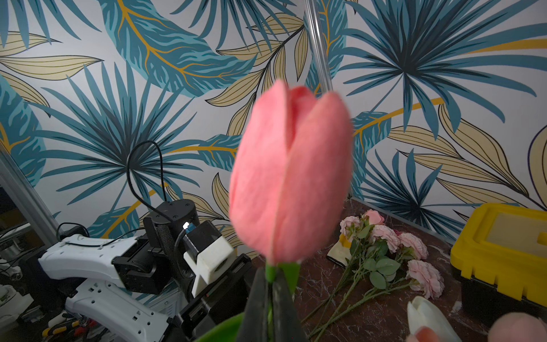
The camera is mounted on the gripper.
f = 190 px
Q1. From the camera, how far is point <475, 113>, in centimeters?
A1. 43.7

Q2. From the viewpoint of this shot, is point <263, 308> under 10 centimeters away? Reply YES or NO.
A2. YES

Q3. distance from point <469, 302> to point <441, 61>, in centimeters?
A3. 49.2

